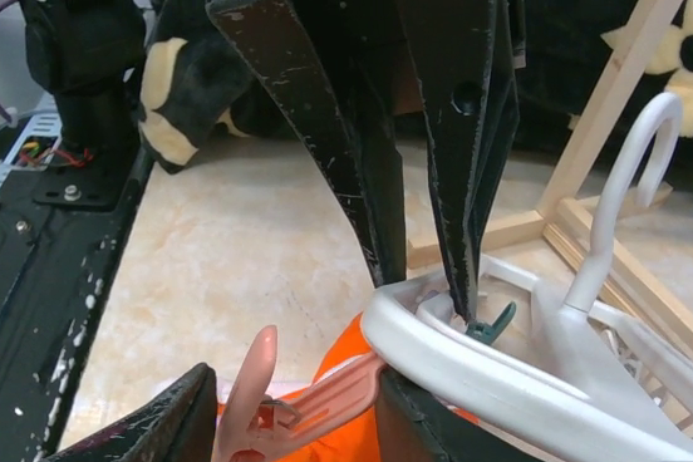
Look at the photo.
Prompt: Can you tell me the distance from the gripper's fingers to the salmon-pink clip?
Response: 1.6 cm

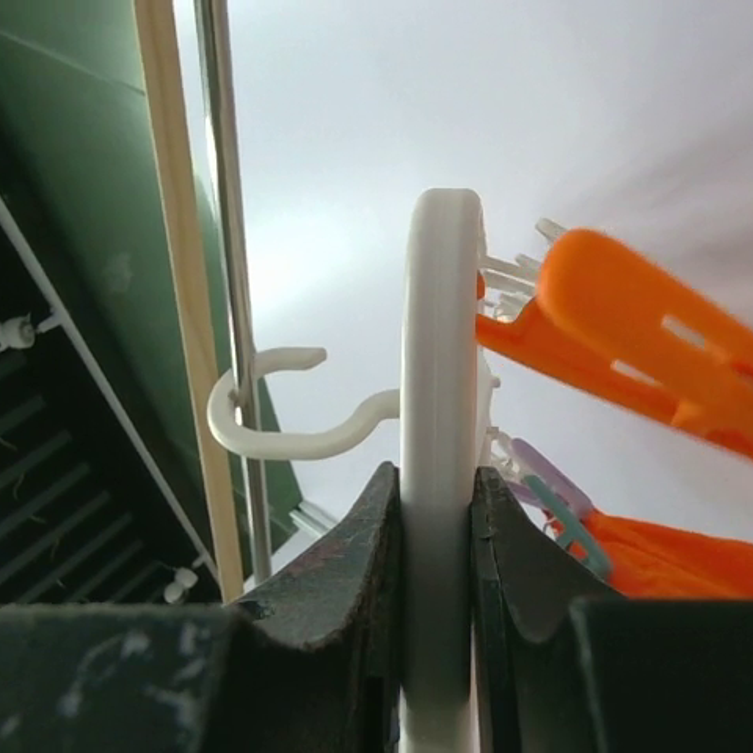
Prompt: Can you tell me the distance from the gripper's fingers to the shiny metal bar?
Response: 16.2 cm

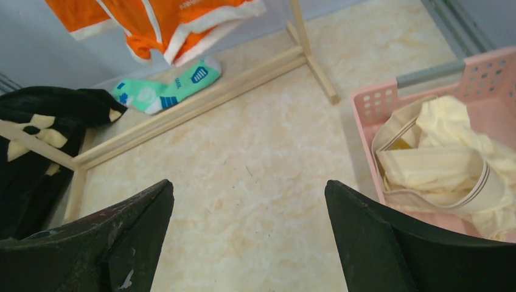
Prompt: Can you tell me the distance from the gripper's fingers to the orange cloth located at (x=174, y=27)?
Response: 30.8 cm

